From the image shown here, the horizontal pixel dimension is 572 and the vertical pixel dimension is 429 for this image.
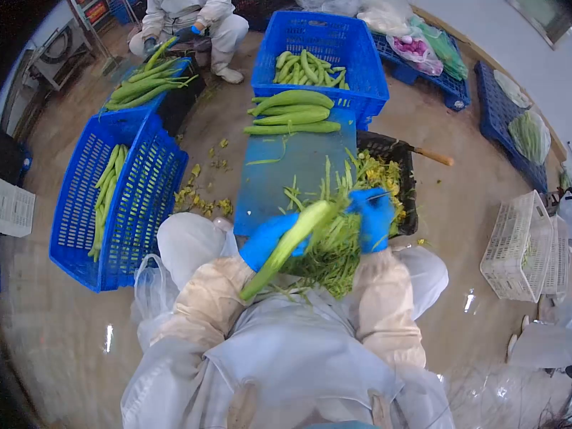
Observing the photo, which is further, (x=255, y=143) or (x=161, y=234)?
(x=255, y=143)

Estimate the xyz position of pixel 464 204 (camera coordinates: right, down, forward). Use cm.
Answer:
(99.2, -7.3, 92.8)

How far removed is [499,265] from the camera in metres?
0.737

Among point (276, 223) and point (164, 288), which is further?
point (164, 288)

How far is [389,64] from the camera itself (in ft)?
3.406

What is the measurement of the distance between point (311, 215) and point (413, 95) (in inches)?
48.37

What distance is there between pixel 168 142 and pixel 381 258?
3.108ft

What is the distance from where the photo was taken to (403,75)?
1.036m

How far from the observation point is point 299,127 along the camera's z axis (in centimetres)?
62.9

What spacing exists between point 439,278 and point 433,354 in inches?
33.04

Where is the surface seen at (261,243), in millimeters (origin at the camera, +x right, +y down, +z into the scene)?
(-46, 53, 404)

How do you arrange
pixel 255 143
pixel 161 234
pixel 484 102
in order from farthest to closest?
1. pixel 484 102
2. pixel 255 143
3. pixel 161 234

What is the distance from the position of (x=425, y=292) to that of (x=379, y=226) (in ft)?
0.736

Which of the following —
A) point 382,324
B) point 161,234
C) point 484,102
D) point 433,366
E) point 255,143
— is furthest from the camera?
point 484,102

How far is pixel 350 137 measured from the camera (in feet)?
2.205

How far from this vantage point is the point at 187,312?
32.5 cm

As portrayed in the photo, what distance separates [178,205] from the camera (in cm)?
94.7

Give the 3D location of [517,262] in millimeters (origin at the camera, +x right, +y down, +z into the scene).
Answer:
(1189, 222, 630)

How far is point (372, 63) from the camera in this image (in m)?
0.733

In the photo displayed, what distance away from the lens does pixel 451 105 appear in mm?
1009

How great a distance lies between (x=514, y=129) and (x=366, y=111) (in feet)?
4.382

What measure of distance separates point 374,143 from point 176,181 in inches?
34.96

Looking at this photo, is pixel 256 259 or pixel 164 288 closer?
pixel 256 259
